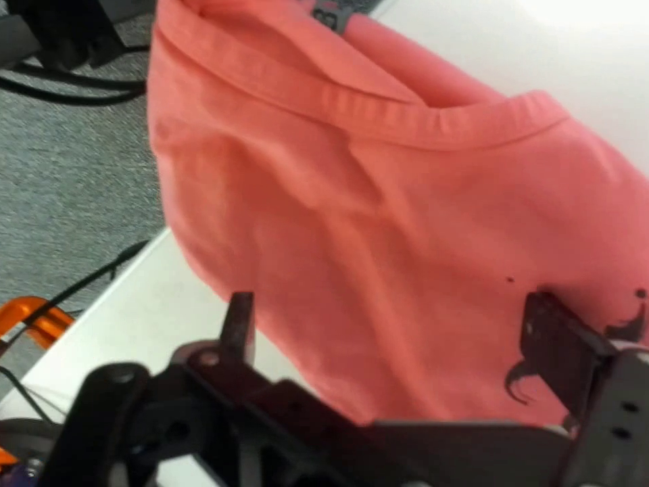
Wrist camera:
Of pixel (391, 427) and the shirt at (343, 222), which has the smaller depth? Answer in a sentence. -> Between the shirt at (343, 222) and pixel (391, 427), the nearer to the camera turns out to be pixel (391, 427).
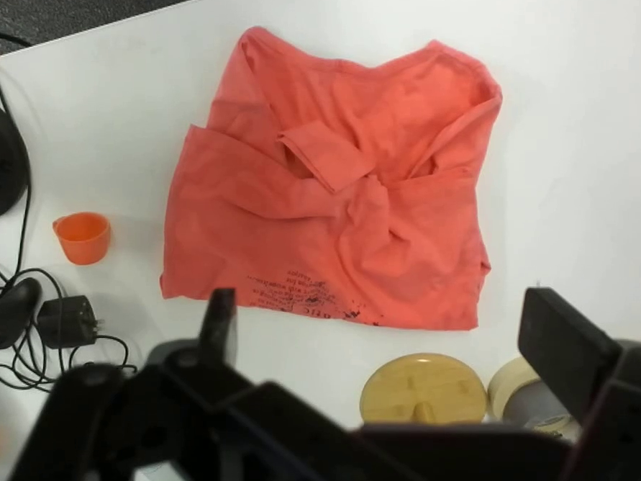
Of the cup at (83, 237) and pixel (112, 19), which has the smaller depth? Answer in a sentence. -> Between pixel (112, 19) and the cup at (83, 237), the nearer to the camera turns out to be the cup at (83, 237).
